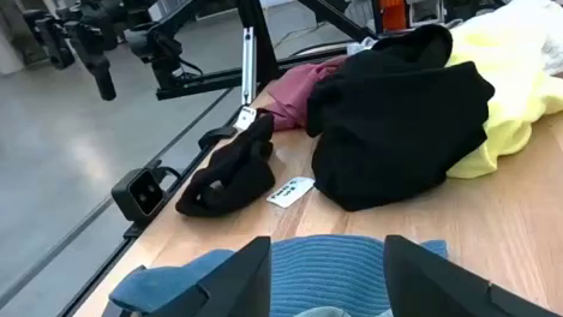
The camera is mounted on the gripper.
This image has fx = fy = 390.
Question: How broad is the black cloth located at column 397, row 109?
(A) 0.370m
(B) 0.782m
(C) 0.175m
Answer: C

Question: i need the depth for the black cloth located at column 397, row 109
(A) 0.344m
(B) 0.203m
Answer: A

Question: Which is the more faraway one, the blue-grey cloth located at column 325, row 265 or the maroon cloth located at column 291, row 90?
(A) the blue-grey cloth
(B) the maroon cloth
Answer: B

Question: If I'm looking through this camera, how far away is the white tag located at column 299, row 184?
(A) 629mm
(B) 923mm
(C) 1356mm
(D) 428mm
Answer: D

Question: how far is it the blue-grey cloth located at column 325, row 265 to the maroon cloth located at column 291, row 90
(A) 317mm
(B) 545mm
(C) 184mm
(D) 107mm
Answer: A

